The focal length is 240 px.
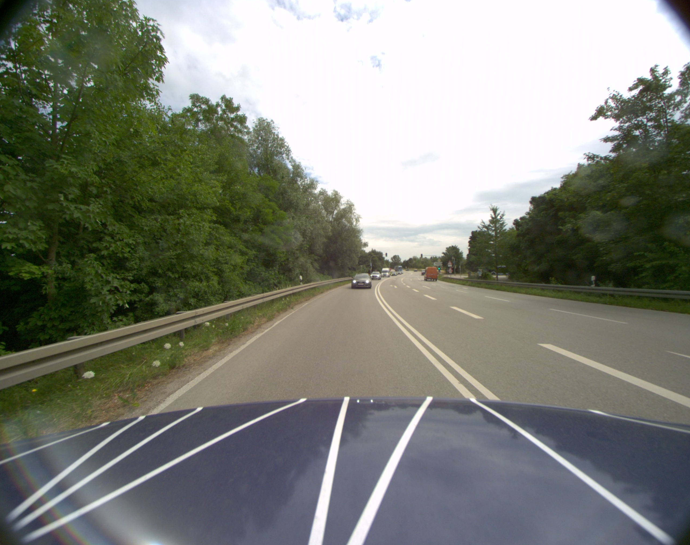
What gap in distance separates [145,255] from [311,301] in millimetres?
8351

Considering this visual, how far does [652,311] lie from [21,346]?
19066mm

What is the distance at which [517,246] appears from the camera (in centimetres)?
2663

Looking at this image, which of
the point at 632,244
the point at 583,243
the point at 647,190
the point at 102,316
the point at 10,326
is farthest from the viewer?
the point at 583,243

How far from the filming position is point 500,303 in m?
13.2

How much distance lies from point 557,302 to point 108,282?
19079 mm

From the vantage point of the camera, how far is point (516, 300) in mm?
14614

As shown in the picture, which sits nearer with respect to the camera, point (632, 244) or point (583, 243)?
point (632, 244)

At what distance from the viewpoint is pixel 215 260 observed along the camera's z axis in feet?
26.9

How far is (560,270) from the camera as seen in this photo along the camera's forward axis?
2898 cm

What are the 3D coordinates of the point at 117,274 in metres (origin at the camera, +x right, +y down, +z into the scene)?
(-5.22, 0.05, 5.68)

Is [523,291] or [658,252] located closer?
[658,252]

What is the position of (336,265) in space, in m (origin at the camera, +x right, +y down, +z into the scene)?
(-1.31, -1.16, 39.55)

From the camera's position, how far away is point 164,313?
6.27 m

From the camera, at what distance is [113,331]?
5298 mm

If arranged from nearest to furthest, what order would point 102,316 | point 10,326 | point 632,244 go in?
point 102,316 < point 10,326 < point 632,244

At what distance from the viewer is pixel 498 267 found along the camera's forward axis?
29.2 meters

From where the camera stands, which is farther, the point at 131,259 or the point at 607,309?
the point at 607,309

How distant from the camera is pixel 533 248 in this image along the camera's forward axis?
24.7m

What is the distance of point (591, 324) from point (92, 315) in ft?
41.4

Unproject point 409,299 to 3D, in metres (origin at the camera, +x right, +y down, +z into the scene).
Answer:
(3.90, 1.64, 14.71)

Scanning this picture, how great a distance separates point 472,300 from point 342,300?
771 cm

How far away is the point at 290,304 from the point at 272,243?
13.5ft
